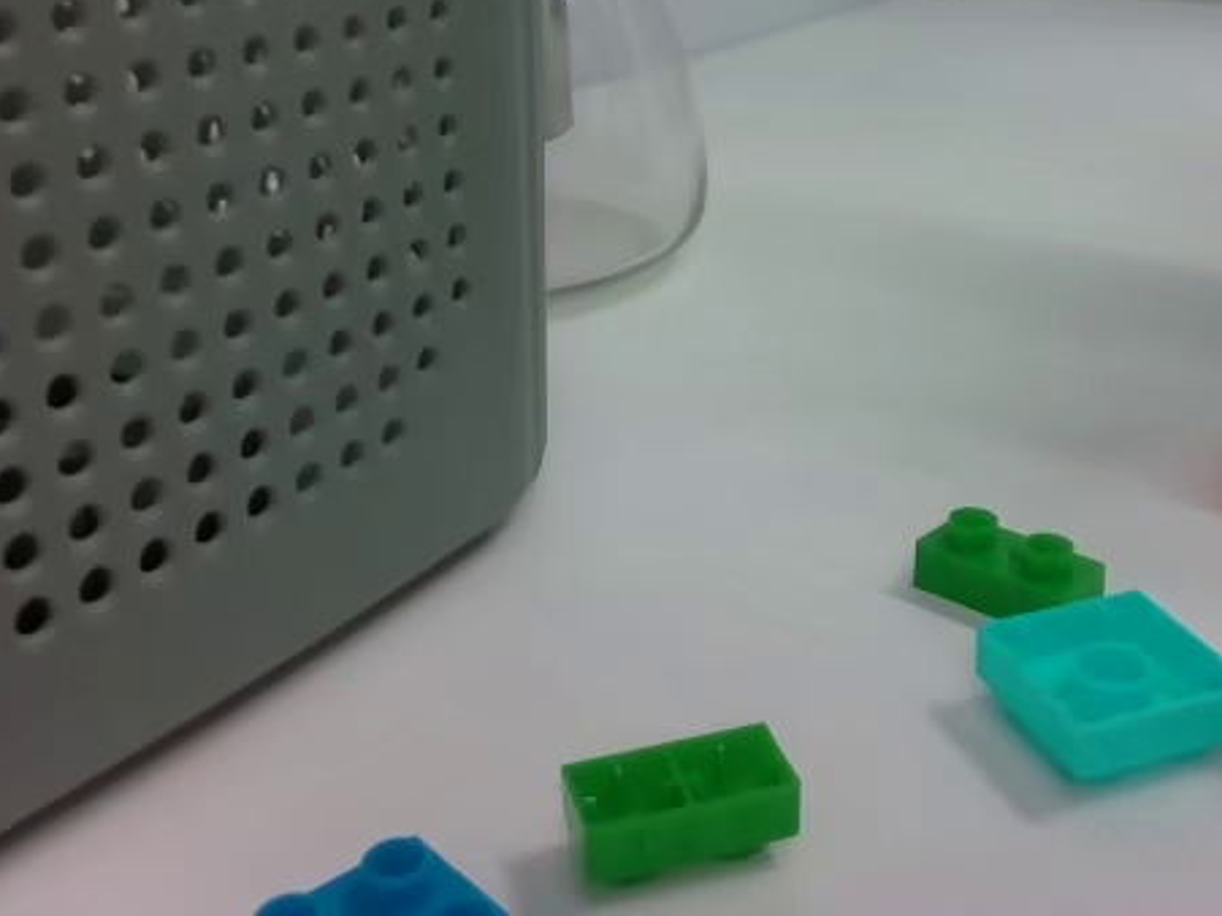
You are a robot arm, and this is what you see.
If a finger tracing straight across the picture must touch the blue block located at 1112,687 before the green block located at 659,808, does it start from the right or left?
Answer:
Right.
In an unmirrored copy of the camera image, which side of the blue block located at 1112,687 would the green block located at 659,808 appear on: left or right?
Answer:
Left.
